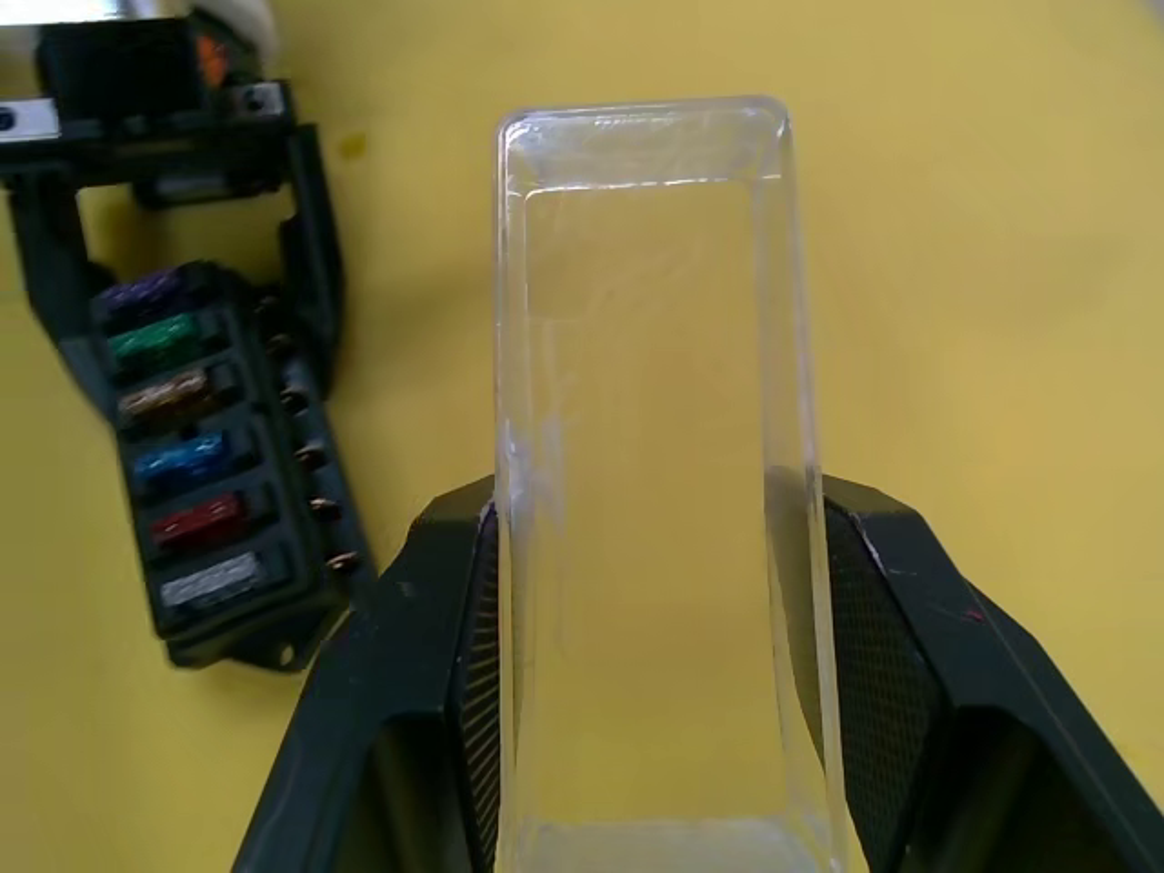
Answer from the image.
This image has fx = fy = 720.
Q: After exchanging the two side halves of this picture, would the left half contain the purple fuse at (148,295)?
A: no
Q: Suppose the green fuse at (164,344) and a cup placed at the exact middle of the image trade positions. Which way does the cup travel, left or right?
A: left
